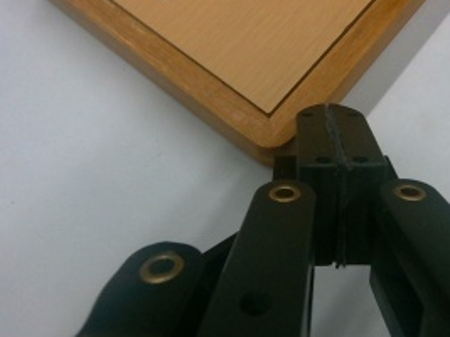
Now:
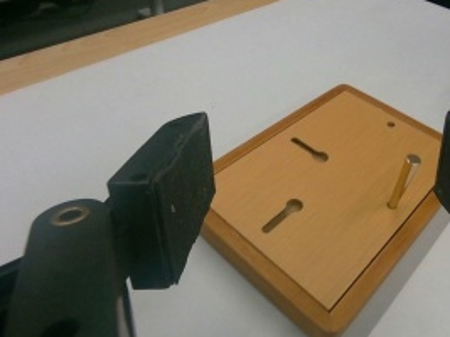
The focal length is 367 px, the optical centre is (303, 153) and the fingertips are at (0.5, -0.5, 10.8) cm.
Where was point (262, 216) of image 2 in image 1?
out of view
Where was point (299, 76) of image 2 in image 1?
out of view
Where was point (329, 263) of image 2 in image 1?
[271, 40]
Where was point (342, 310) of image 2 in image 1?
[290, 111]
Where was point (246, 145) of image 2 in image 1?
out of view
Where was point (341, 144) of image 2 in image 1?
out of view
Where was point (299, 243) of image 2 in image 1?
[220, 10]
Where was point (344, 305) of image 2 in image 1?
[293, 104]
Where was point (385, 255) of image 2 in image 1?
[370, 18]
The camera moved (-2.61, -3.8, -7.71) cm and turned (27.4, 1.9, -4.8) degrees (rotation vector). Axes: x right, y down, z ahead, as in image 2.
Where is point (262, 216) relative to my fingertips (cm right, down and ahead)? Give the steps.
Same point in image 1: out of view, so can't triangulate
Depth by eye ≈ 20.8 cm
Right of the camera = (x − centre x) × depth / focal length = (262 − 303) × 20.8 / 367 = -2.3 cm
Down from the camera = (y − centre y) × depth / focal length = (216 − 153) × 20.8 / 367 = 3.6 cm
Offset = (right, down, depth) − fingertips = (-2.3, 3.6, 20.8) − (0.5, -0.5, 10.8) = (-2.8, 4.1, 10.0) cm
If I closed now, would that point be between the fingertips? no
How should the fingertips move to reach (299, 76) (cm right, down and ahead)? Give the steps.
Same point in image 1: out of view, so can't triangulate
Depth by eye ≈ 35.8 cm
Right of the camera = (x − centre x) × depth / focal length = (299 − 303) × 35.8 / 367 = -0.4 cm
Down from the camera = (y − centre y) × depth / focal length = (76 − 153) × 35.8 / 367 = -7.5 cm
Offset = (right, down, depth) − fingertips = (-0.4, -7.5, 35.8) − (0.5, -0.5, 10.8) = (-0.9, -7.0, 25.0) cm
If I closed now, would that point be between the fingertips? no
